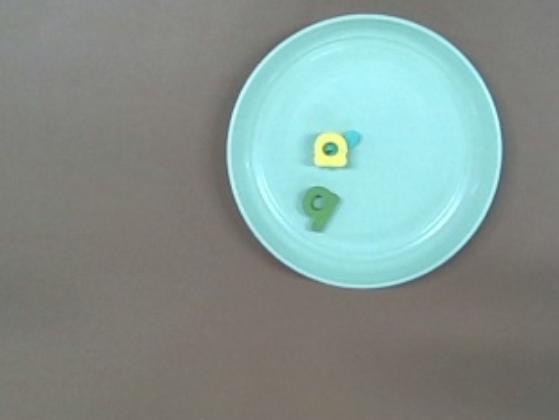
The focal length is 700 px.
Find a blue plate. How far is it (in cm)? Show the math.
Location: (380, 78)
Opposite edges: (228, 151), (502, 151)
Size in the image = 502 - 228 = 274 px
Real size ≈ 19.9 cm
Distance = focal length · real size / size in the image = 700 · 19.9 / 274 = 50.8 cm
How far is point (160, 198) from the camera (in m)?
0.542
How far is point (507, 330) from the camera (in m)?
0.553
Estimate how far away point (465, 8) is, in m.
0.514
